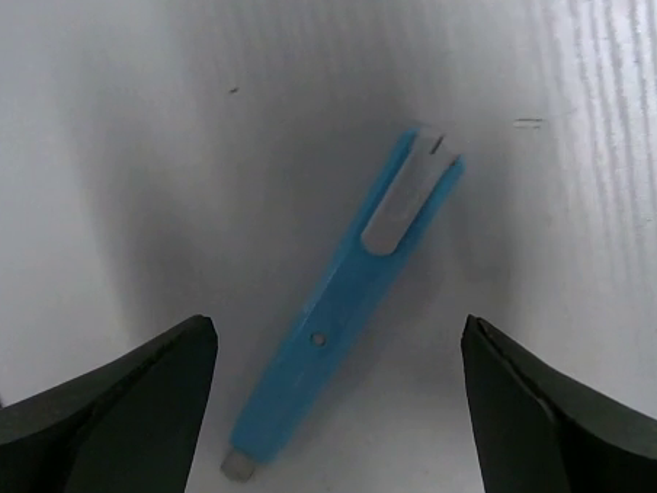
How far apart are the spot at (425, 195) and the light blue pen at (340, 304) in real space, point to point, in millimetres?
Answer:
A string stretched from the spot at (425, 195) to the light blue pen at (340, 304) would measure 40 mm.
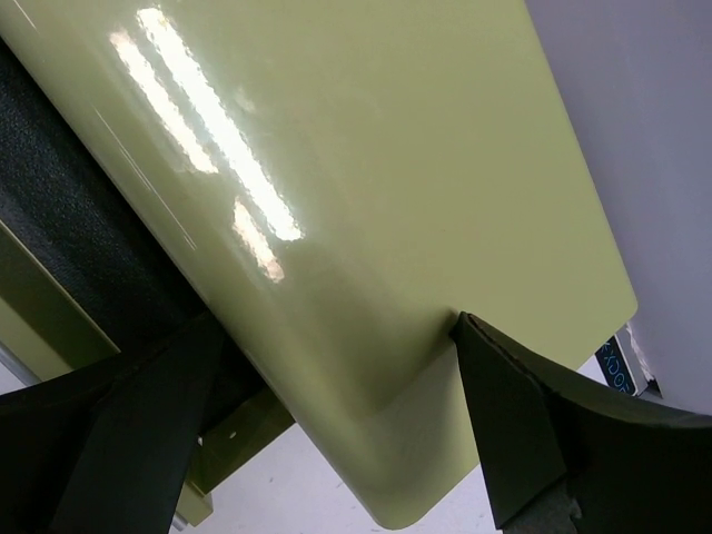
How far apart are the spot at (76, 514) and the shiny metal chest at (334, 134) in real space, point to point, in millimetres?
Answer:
A string stretched from the spot at (76, 514) to the shiny metal chest at (334, 134) would measure 106 mm.
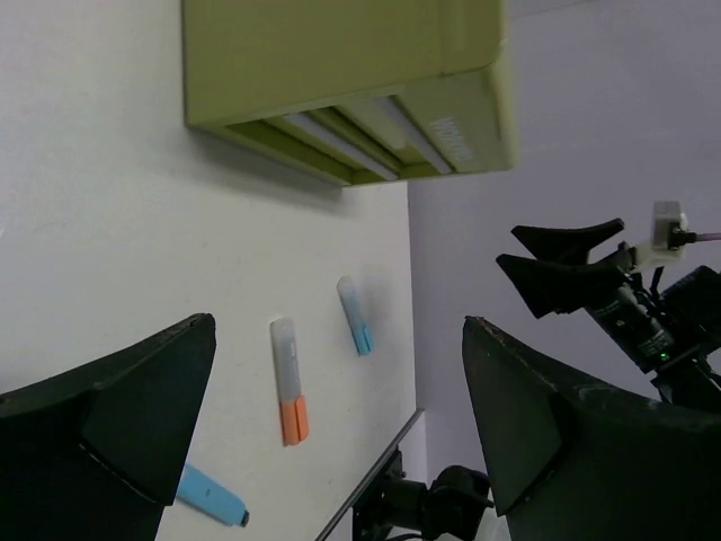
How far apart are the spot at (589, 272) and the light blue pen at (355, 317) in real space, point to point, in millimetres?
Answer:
A string stretched from the spot at (589, 272) to the light blue pen at (355, 317) would measure 267 mm.
